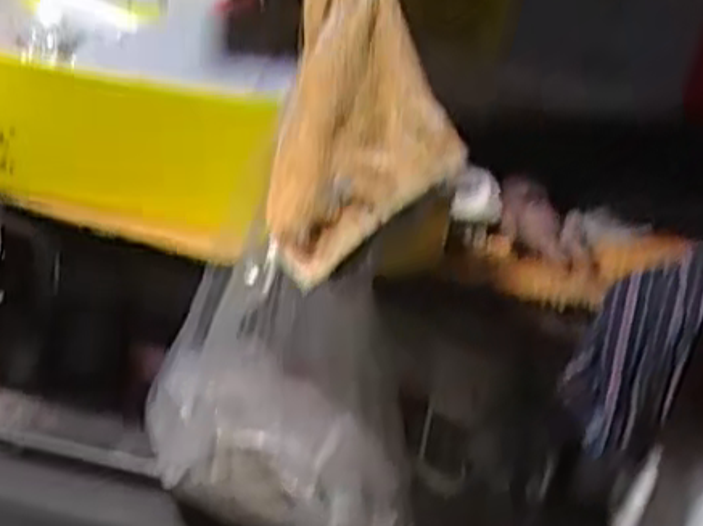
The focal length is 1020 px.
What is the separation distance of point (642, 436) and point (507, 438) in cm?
18.1

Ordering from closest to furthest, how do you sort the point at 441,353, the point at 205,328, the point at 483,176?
the point at 205,328
the point at 483,176
the point at 441,353

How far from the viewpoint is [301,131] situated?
0.73 m

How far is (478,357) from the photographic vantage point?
3.222ft

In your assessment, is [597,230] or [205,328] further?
[597,230]

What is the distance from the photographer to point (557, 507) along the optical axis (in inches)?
38.52

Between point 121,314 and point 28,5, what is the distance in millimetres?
307

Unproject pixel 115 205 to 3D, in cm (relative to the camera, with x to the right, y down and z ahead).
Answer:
(-21.0, -5.1, 90.5)

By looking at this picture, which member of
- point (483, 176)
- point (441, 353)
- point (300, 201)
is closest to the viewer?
point (300, 201)

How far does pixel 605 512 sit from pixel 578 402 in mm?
245

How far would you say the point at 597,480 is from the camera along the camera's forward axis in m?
0.96

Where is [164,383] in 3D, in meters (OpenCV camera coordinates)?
(-0.165, 0.107, 0.897)

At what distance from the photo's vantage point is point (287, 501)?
781mm

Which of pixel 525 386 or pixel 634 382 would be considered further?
pixel 525 386

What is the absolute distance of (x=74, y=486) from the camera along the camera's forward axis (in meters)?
0.96

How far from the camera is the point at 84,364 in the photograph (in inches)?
45.40

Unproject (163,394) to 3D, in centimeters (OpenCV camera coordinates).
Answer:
(-16.7, 11.7, 90.0)

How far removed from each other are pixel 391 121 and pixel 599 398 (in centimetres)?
27.9

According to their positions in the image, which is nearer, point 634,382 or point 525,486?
point 634,382

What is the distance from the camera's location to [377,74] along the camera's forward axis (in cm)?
66.0

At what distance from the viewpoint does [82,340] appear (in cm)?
110.3

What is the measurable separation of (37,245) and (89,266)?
5.0cm

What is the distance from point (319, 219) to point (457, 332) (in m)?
0.30
